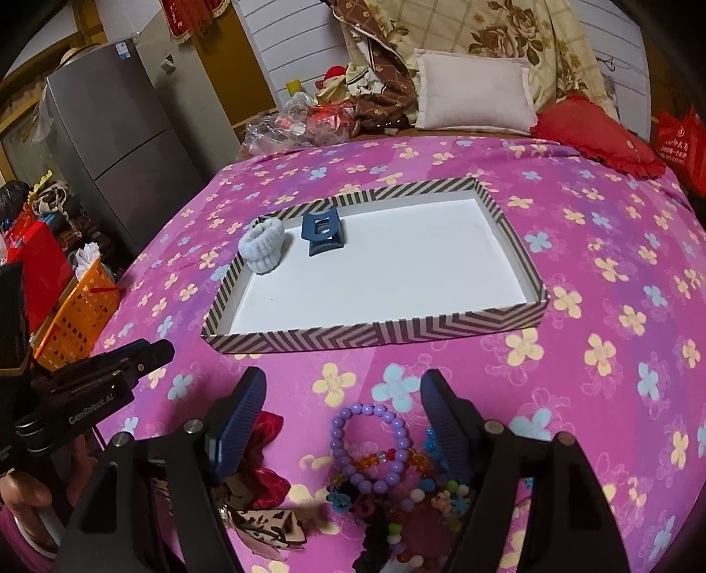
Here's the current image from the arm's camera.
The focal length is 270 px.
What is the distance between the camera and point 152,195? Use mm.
1037 mm
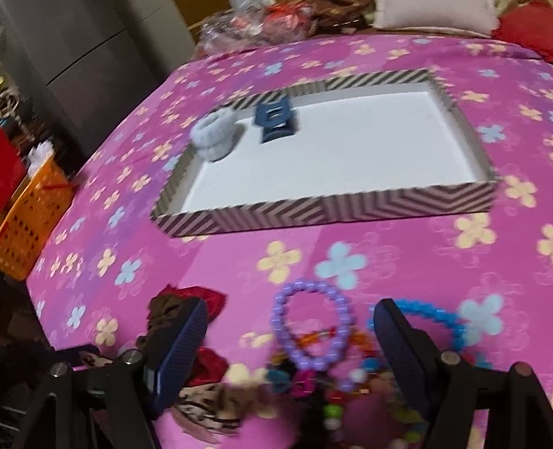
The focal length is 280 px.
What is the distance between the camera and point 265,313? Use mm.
205 mm
